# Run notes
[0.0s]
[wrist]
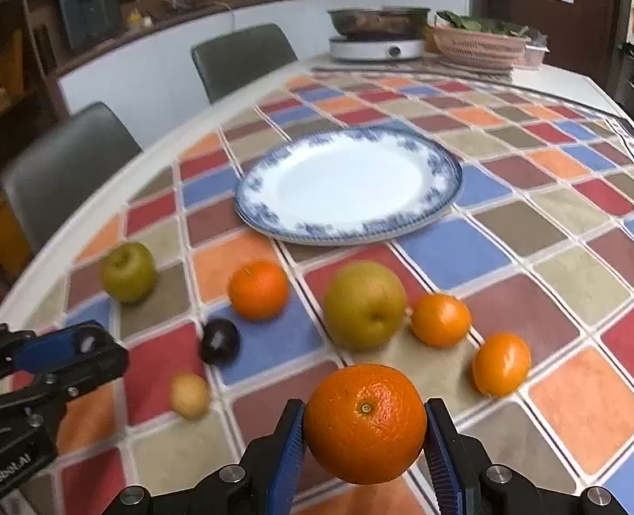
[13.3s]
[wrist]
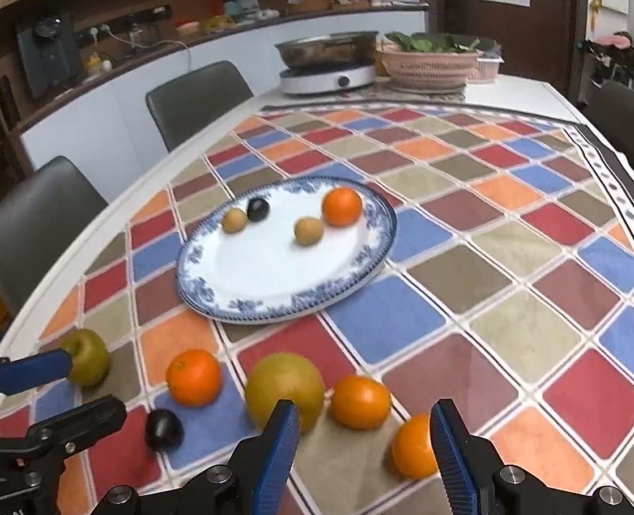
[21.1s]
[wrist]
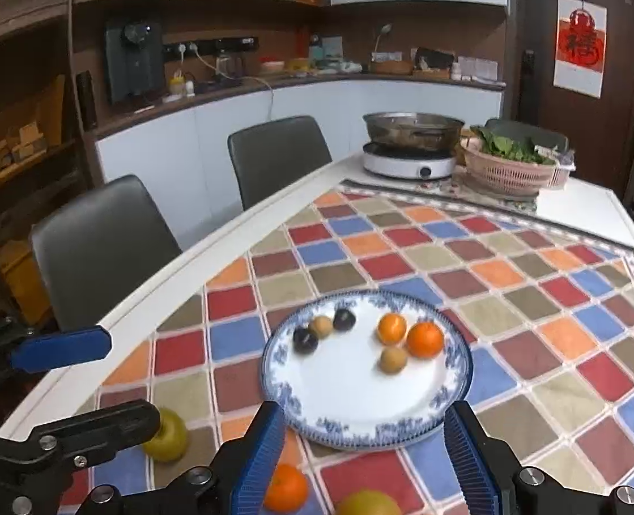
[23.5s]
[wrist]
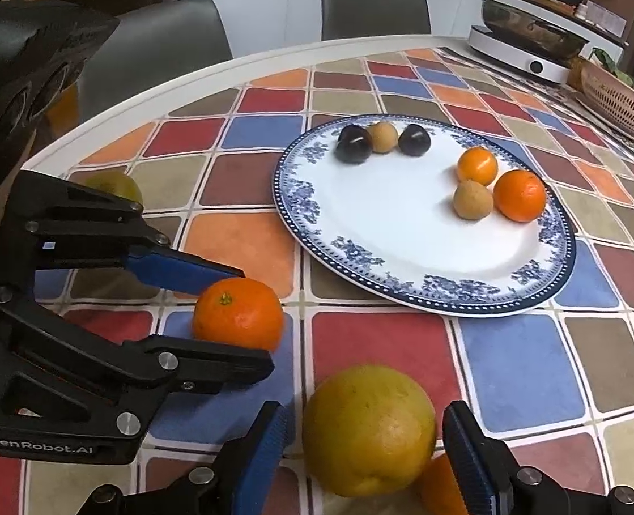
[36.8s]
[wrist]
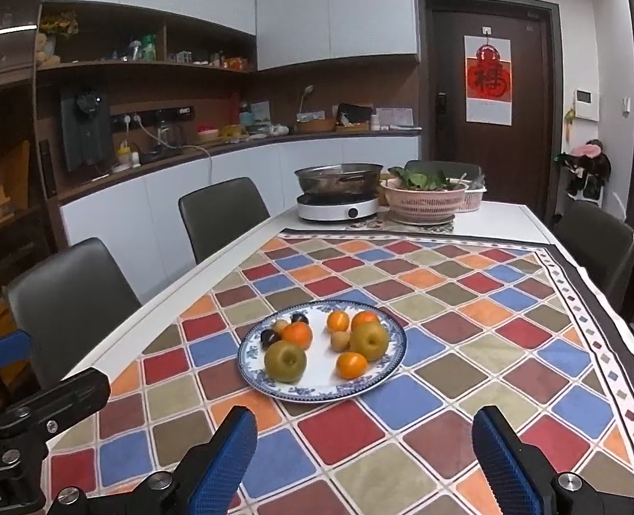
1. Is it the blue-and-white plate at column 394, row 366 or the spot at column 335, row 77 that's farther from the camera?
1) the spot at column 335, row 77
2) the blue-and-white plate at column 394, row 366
1
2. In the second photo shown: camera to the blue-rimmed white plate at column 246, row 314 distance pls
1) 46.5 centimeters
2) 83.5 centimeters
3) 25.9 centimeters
3
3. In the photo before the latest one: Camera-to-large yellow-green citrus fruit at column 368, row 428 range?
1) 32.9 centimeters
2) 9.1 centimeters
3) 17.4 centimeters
2
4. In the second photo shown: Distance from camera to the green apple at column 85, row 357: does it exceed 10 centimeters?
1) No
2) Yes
2
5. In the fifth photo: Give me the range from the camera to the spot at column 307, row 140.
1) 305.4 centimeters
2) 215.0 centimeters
2
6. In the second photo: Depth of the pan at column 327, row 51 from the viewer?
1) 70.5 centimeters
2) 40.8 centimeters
1
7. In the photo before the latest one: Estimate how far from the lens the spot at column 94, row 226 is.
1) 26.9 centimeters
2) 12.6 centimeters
2
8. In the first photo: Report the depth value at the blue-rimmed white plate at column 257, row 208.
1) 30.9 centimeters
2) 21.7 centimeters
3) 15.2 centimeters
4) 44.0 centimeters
1
